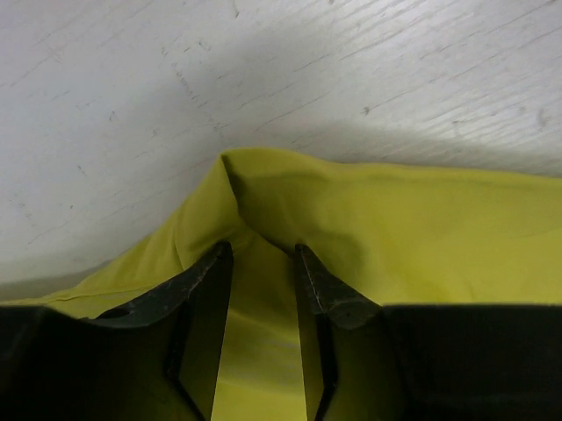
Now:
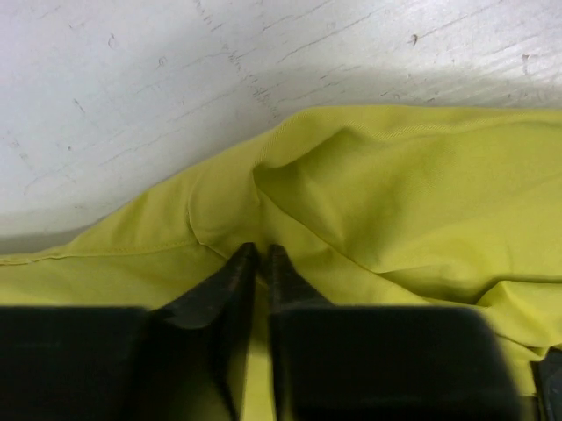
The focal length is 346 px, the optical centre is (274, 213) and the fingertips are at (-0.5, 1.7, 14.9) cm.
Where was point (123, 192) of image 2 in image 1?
[119, 244]
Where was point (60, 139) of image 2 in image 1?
[63, 199]
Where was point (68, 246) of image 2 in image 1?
[75, 288]
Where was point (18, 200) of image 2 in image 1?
[20, 255]
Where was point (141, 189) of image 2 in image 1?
[136, 241]
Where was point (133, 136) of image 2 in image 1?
[130, 195]
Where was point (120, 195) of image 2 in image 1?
[116, 246]
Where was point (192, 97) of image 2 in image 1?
[182, 161]
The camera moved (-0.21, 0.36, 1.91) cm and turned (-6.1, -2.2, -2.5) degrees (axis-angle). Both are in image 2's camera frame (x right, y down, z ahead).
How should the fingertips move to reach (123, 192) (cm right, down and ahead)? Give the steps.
Same point in image 1: (119, 244)
Lens distortion: small
Corrected for the turn = (119, 244) rotated by (6.1, 2.2, 2.5) degrees = (135, 201)
Shift in x = 135 - 123 = 12 px
Pixels from centre = 135 - 274 = -139 px
Depth = (focal length * move right - pixels from centre * move ahead) / shift = (346 * (-0.21) - (-139) * 1.91) / 12 = (-72.66 - (-265.49)) / 12 = 192.83 / 12 = 16.1 cm
Right of the camera = (x - centre x) * depth / focal length = (123 - 274) * 16.1 / 346 = -7.0 cm
Down from the camera = (y - centre y) * depth / focal length = (192 - 213) * 16.1 / 346 = -1.0 cm
From the fingertips = (right, down, depth) - fingertips = (-7.0, -1.0, 16.1) - (-0.5, 1.7, 14.9) = (-6.5, -2.7, 1.2) cm
Between the fingers? no
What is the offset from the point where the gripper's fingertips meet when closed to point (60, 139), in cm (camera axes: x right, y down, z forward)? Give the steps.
Same point in image 1: (63, 199)
Lens distortion: small
Corrected for the turn = (63, 199) rotated by (6.1, 2.2, 2.5) degrees = (80, 154)
Shift in x = 80 - 60 = 20 px
Pixels from centre = 80 - 274 = -194 px
Depth = (focal length * move right - pixels from centre * move ahead) / shift = (346 * (-0.21) - (-194) * 1.91) / 20 = (-72.66 - (-370.54)) / 20 = 297.88 / 20 = 14.9 cm
Right of the camera = (x - centre x) * depth / focal length = (60 - 274) * 14.9 / 346 = -9.2 cm
Down from the camera = (y - centre y) * depth / focal length = (139 - 213) * 14.9 / 346 = -3.2 cm
From the fingertips = (right, down, depth) - fingertips = (-9.2, -3.2, 14.9) - (-0.5, 1.7, 14.9) = (-8.7, -4.9, 0.0) cm
Between the fingers? no
